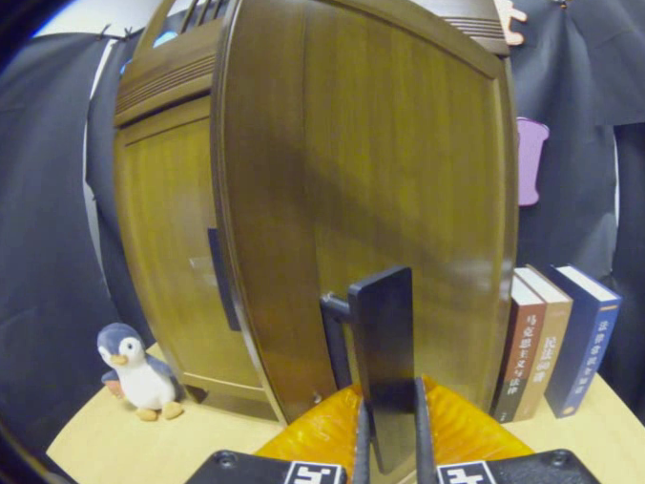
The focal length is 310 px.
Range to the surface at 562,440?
27.4 centimeters
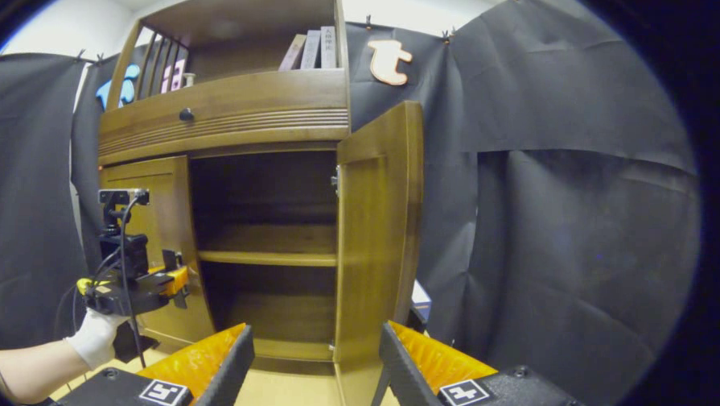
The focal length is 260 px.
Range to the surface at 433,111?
103.4 centimeters
